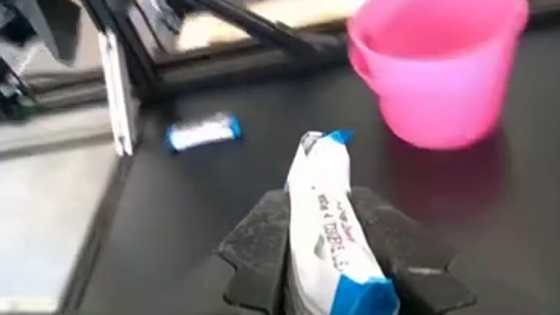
Of the point at (145, 288) and the blue-and-white candy at (334, 264), which is a longer way from the camera?
Answer: the point at (145, 288)
Which is further off, the point at (282, 31) or the point at (551, 244)?
Answer: the point at (282, 31)
Camera-to-point at (411, 34) range?
Answer: about 49.9 cm
At what distance from the camera does the point at (326, 209) appear?
Answer: about 9.0 cm
What's the distance to the point at (190, 137) from the camera position?
Answer: about 58.8 cm
How far do you reckon the point at (190, 137) is from the blue-and-white candy at (334, 264)?
Answer: about 52.7 cm
Taking depth into account, what's the distance between the point at (326, 209) and the point at (245, 166)?
Answer: about 44.6 cm
